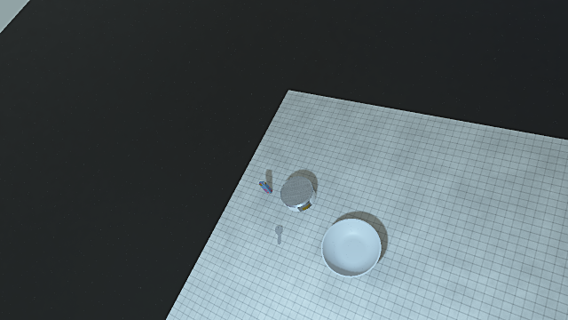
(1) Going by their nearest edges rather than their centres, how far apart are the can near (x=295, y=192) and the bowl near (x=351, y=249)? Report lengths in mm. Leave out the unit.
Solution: 88
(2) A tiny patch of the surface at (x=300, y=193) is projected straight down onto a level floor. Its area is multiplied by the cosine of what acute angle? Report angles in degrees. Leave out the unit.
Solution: 0
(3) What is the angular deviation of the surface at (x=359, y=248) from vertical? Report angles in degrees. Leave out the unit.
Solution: 90
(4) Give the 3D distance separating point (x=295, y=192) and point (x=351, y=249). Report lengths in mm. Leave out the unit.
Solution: 190
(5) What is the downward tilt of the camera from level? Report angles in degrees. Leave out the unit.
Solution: 54
